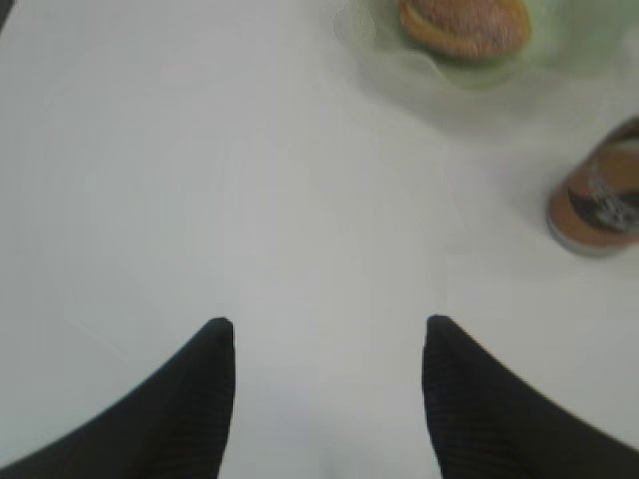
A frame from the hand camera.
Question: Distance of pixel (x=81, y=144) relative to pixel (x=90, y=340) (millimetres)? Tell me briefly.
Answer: From pixel (x=90, y=340) to pixel (x=81, y=144) it is 139 mm.

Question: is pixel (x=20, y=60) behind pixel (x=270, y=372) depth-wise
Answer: Yep

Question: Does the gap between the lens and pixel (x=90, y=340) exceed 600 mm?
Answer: Nope

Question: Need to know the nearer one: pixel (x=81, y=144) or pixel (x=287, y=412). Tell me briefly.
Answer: Depth-wise, of pixel (x=81, y=144) and pixel (x=287, y=412), the nearer is pixel (x=287, y=412).

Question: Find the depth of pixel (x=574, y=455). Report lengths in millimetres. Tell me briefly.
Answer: Along the camera's viewing axis, pixel (x=574, y=455) is 65 mm out.

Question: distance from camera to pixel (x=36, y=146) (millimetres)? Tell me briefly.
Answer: In this image, the depth of pixel (x=36, y=146) is roughly 345 mm.

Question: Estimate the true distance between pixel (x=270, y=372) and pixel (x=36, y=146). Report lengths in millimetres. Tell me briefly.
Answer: The vector from pixel (x=270, y=372) to pixel (x=36, y=146) has a length of 228 mm.

